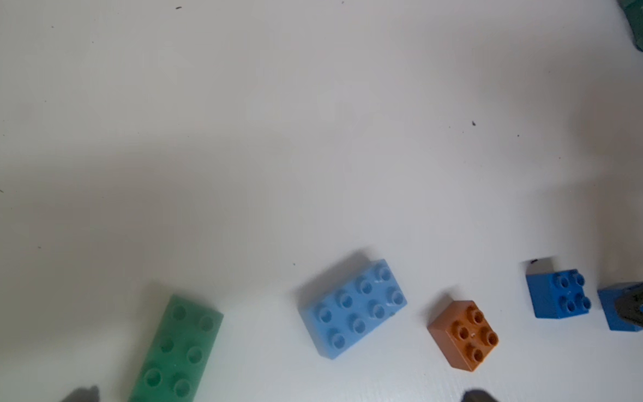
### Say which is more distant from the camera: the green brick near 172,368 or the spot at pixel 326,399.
the spot at pixel 326,399

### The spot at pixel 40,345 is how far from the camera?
~17.9 cm

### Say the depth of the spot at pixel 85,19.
~22.5 cm

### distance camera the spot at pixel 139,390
~17.6 cm

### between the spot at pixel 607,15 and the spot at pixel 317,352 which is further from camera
the spot at pixel 607,15

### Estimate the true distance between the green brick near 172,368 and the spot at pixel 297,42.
~22.6 cm

